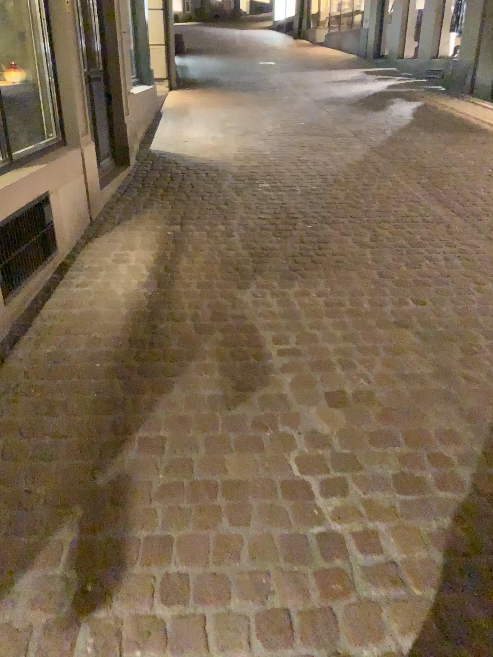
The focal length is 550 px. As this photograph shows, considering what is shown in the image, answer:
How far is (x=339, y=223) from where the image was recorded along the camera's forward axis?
12.1ft

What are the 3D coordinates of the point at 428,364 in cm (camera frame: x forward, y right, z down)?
(224, 75, 18)

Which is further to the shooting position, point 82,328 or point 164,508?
point 82,328

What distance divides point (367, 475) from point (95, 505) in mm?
824

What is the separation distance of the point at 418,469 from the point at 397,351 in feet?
2.25

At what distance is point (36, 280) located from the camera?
2668 millimetres

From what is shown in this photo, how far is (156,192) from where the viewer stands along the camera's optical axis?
420 centimetres

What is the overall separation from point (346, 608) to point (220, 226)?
8.73 feet

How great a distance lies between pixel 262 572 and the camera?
140 cm

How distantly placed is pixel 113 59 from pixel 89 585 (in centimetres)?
414

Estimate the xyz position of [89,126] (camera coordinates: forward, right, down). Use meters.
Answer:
(4.02, -1.15, -1.44)

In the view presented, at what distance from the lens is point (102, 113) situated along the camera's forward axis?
13.9ft

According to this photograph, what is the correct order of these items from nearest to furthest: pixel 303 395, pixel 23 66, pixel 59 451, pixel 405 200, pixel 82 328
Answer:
pixel 59 451
pixel 303 395
pixel 82 328
pixel 23 66
pixel 405 200

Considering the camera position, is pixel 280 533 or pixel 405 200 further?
pixel 405 200

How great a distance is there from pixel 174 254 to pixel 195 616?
2.19 metres

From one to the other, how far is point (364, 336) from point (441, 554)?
1.11 metres

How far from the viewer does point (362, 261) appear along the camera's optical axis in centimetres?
314

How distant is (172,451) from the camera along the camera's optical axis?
1.77 metres

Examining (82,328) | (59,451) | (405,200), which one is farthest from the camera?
(405,200)

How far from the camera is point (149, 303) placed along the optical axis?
265 cm

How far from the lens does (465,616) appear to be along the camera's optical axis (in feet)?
4.29

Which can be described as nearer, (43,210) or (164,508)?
(164,508)

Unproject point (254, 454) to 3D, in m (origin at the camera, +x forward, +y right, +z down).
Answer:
(1.77, 0.03, 0.43)
